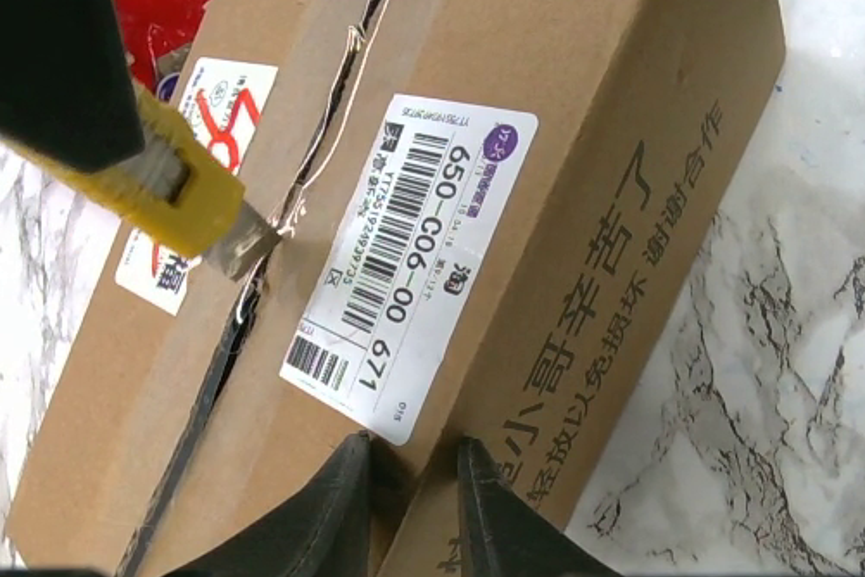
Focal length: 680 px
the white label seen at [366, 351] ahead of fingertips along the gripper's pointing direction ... 0.8 in
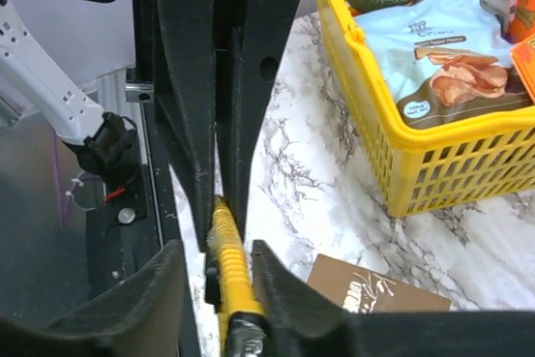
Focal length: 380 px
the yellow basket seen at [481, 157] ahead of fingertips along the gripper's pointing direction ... 7.9 in
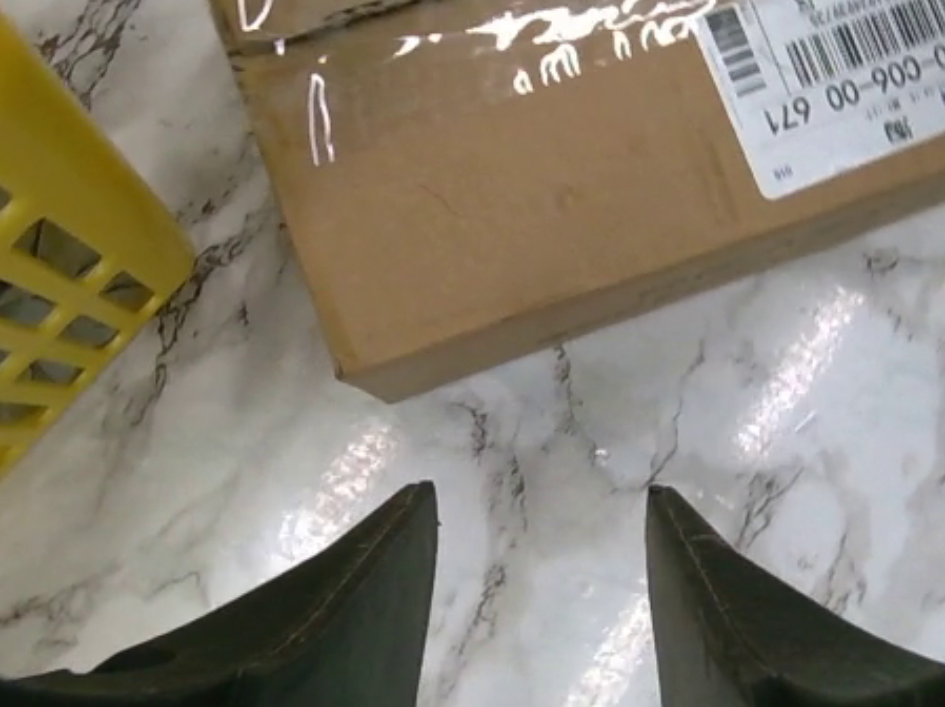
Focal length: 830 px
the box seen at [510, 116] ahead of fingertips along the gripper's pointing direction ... 3.3 in
